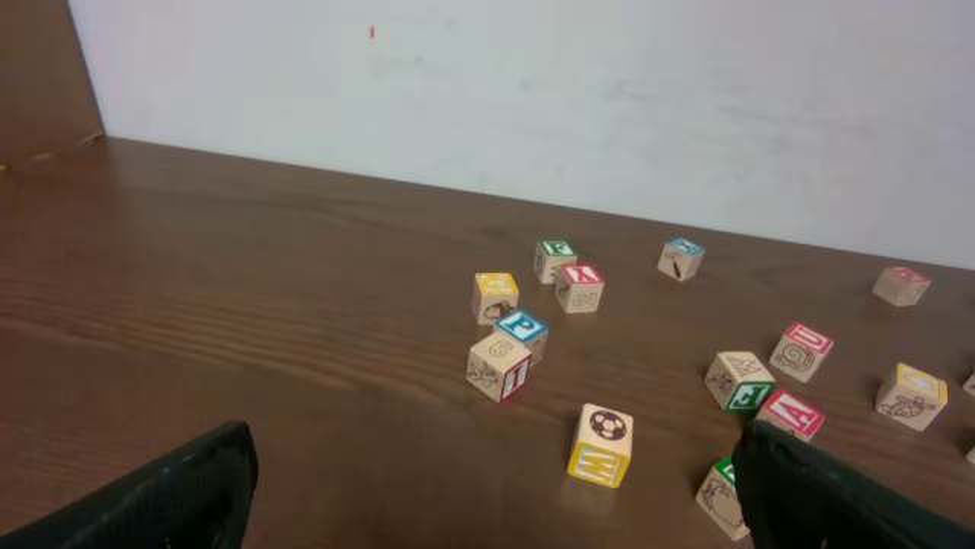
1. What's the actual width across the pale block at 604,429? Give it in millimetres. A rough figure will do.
About 31 mm, judging by the image.
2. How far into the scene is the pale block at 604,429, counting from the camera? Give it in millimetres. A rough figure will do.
279 mm, roughly.
